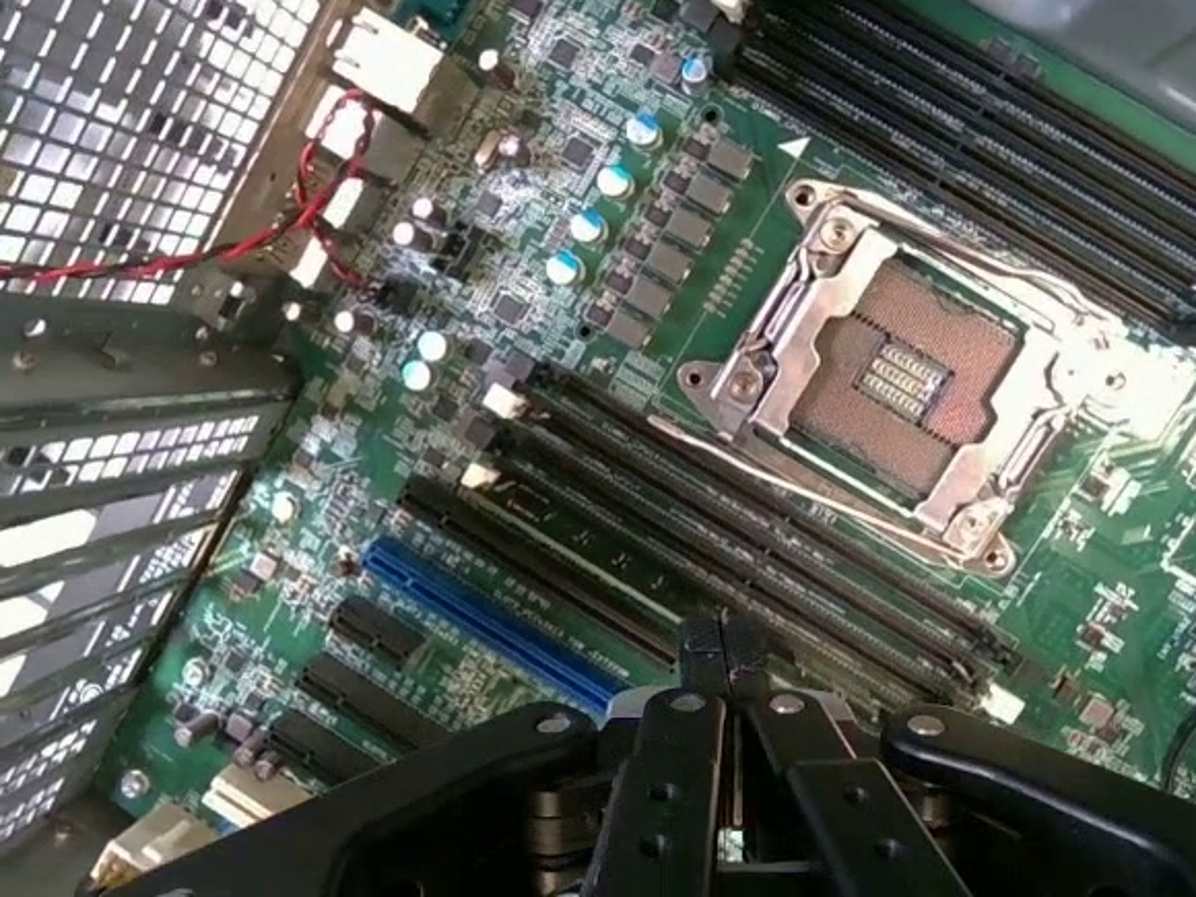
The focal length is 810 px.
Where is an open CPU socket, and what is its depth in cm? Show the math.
Pixel: (908, 386)
Opposite edges: (848, 507), (990, 255)
Size in the image = √((990 − 848)² + (507 − 255)²) = 289 px
Real size ≈ 7.5 cm
Distance = focal length × real size ÷ size in the image = 810 × 7.5 ÷ 289 = 21.0 cm
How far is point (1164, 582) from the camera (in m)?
0.211
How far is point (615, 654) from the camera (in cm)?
22.6
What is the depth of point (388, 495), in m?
0.231
